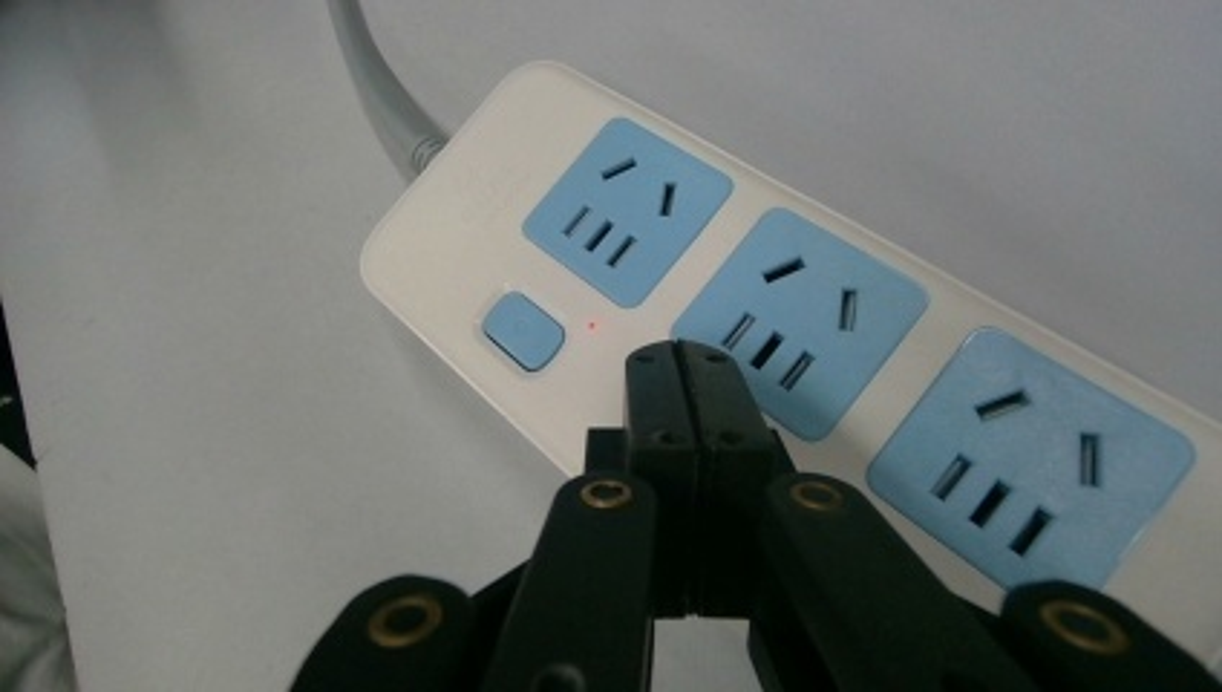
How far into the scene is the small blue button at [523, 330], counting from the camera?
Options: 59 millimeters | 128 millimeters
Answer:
128 millimeters
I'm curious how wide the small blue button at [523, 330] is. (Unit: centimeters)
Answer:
1.1 centimeters.
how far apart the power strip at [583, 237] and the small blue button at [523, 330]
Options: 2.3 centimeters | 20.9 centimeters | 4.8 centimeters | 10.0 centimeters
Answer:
2.3 centimeters
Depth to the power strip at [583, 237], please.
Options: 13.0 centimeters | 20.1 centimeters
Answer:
13.0 centimeters
